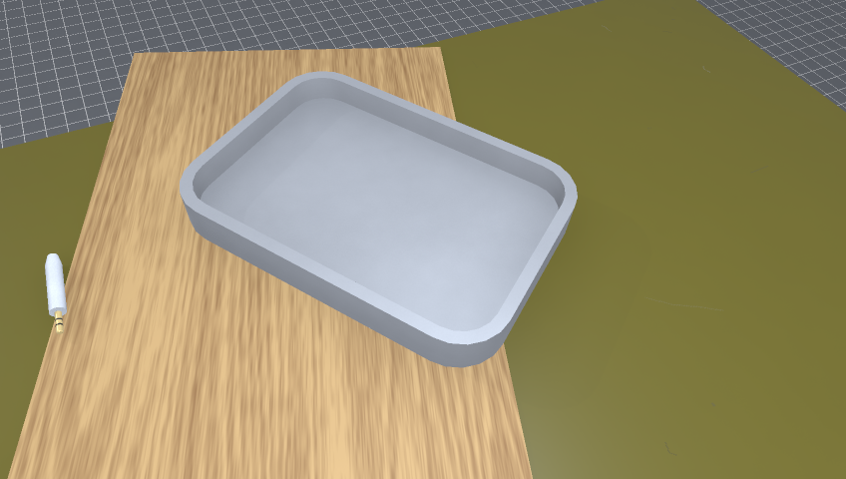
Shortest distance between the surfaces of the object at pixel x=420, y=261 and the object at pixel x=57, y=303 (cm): 7.4 cm
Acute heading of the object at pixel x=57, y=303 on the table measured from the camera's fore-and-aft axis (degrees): 28 degrees
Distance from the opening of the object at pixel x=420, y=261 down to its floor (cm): 1.8 cm
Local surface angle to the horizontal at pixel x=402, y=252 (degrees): 0 degrees
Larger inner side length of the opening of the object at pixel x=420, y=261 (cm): 20.3 cm
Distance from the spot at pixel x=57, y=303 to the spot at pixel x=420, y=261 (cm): 20.1 cm
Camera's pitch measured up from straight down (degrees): 39 degrees
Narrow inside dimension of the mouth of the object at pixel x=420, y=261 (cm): 13.9 cm
